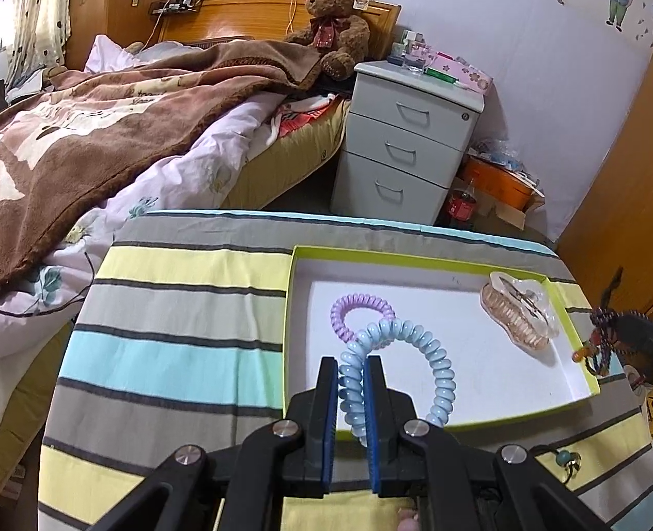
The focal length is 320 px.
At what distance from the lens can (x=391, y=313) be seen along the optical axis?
26.4 centimetres

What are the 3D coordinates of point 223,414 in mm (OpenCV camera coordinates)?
(-70, 98, 187)

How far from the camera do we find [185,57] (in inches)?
36.85

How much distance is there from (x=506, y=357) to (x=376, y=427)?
236 millimetres

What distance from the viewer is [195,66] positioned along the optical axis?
94.8 centimetres

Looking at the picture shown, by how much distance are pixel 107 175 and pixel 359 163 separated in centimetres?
80.3

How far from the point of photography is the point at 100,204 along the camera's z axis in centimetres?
40.6

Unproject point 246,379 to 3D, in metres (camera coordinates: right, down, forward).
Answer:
(-0.057, 0.079, 0.209)

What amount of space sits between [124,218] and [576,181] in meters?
1.615

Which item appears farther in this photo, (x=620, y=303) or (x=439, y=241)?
(x=620, y=303)

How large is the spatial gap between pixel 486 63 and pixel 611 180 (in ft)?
2.277

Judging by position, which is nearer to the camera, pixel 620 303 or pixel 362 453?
pixel 362 453

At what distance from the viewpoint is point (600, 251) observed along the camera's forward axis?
817mm

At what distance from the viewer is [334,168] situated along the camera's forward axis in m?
1.159

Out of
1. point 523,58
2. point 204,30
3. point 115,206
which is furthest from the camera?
point 204,30

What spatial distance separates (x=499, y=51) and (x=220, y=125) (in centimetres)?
114.7

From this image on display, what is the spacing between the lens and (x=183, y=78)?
32.34 inches

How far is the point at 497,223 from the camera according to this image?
1.149m

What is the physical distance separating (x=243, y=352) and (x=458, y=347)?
7.02 inches

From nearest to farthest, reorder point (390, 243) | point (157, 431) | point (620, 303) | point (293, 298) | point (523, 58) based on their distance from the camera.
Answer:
point (157, 431)
point (293, 298)
point (390, 243)
point (620, 303)
point (523, 58)

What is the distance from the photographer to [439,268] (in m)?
0.286

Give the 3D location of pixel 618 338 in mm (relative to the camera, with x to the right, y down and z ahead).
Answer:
(169, 40, 122)

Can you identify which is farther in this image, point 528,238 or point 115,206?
point 528,238
